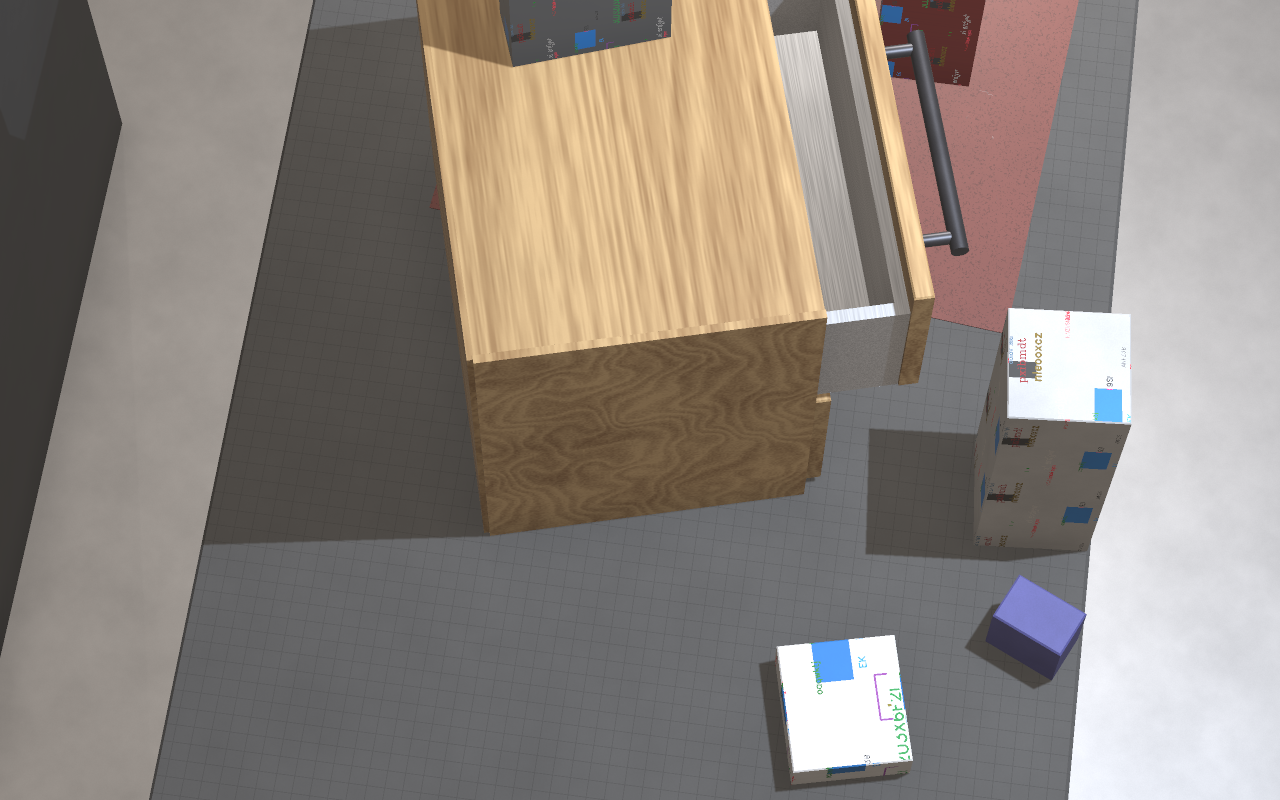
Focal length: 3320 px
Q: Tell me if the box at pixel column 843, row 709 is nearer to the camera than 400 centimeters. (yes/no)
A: yes
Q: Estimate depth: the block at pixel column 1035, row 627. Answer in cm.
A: 202
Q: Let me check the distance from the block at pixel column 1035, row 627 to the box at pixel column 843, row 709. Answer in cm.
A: 13
